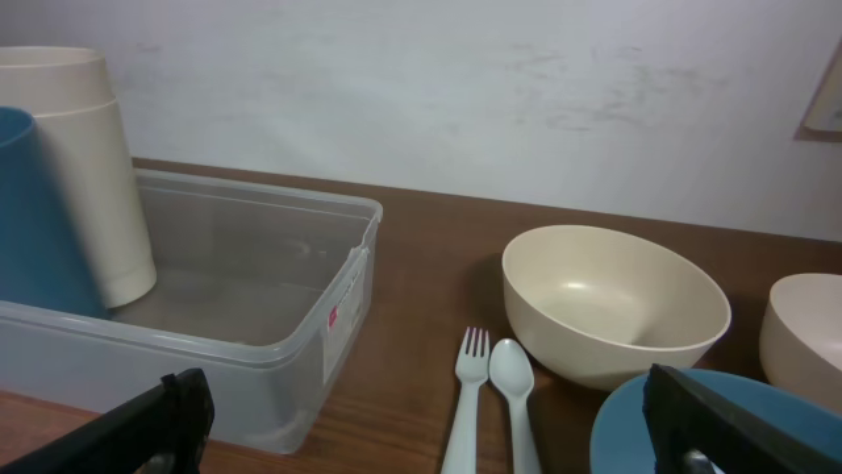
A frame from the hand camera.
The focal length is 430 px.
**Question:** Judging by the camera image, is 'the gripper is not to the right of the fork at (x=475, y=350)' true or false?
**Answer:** true

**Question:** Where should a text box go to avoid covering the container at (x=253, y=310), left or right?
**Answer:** right

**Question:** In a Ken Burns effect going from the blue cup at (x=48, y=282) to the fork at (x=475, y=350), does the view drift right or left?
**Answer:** right

